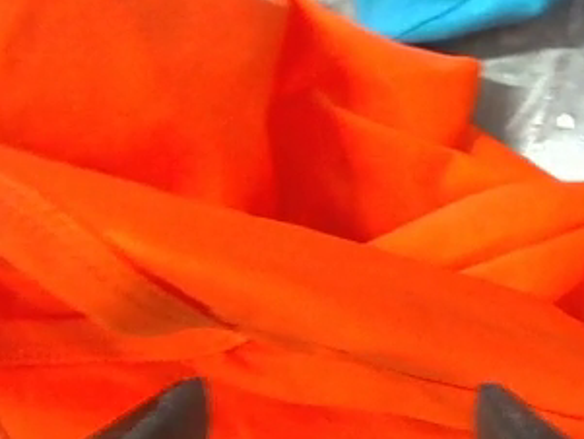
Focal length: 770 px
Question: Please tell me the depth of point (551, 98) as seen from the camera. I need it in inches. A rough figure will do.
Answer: 11 in.

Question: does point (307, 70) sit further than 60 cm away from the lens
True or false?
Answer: False.

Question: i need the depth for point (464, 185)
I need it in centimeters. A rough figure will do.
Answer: 27 cm.

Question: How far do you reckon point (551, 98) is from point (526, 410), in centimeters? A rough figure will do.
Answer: 20 cm.

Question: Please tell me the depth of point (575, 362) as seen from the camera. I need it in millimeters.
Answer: 193 mm.

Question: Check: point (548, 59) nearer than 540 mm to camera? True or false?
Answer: True.

